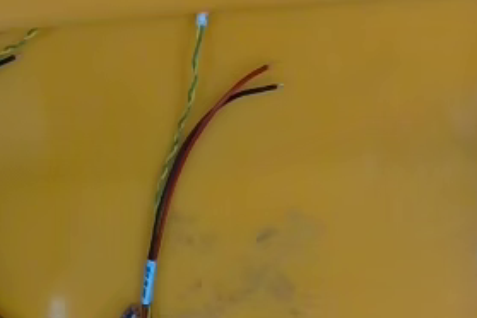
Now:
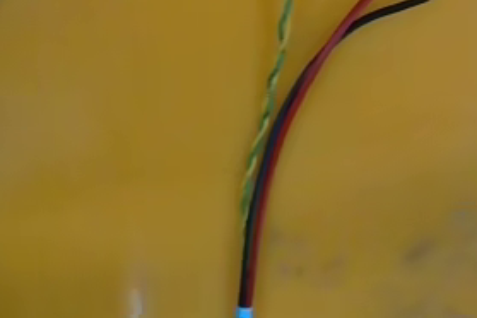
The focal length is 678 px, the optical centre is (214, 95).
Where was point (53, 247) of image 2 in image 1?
[34, 210]
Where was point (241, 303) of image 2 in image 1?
[150, 257]
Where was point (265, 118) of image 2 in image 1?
[175, 145]
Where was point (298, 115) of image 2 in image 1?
[195, 145]
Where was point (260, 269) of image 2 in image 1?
[164, 237]
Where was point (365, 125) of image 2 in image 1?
[234, 156]
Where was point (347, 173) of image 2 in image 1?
[222, 183]
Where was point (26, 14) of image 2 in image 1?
[38, 69]
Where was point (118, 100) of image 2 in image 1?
[88, 125]
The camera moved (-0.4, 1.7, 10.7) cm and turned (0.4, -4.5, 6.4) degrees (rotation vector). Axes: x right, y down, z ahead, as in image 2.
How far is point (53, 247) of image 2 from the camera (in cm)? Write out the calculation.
Same point in image 1: (34, 210)
Lens distortion: small
With the camera's turn undone = (34, 210) rotated by (-0.4, 4.5, -6.4) degrees = (104, 229)
Parallax in x = 104 − 53 = 51 px
Pixels from centre = 104 − 214 = -110 px
Depth = (focal length × move right − pixels from centre × move ahead) / parallax = (678 × (-0.4) − (-110) × 10.7) / 51 = (-271.2 − (-1177)) / 51 = 905.8 / 51 = 17.8 cm
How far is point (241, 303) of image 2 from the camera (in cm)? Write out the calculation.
Same point in image 1: (150, 257)
Lens distortion: small
With the camera's turn undone = (150, 257) rotated by (-0.4, 4.5, -6.4) degrees = (222, 265)
Parallax in y = 265 − 303 = -38 px
Pixels from centre = 265 − 95 = 170 px
Depth = (focal length × move down − pixels from centre × move ahead) / parallax = (678 × 1.7 − 170 × 10.7) / (-38) = (1152.6 − 1819) / (-38) = -666.4 / (-38) = 17.5 cm
